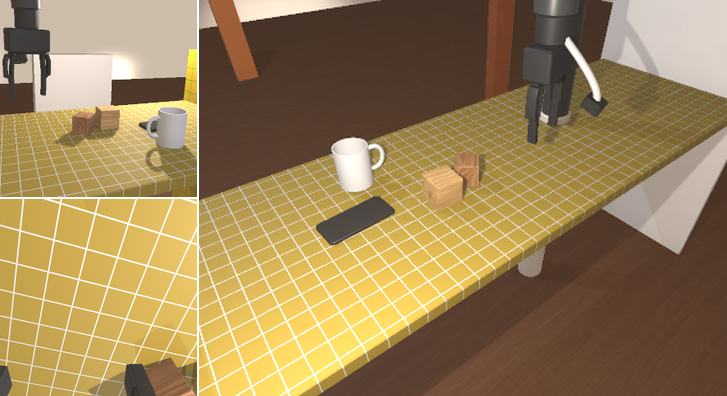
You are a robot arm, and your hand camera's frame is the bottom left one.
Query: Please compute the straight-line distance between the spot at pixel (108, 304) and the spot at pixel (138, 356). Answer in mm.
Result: 94
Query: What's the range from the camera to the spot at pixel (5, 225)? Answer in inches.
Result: 6.6
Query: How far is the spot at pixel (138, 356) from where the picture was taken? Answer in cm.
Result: 24.2
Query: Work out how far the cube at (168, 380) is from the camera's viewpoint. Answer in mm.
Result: 221
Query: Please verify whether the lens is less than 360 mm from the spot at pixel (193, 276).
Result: yes
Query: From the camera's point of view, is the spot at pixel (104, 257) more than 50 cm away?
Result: no
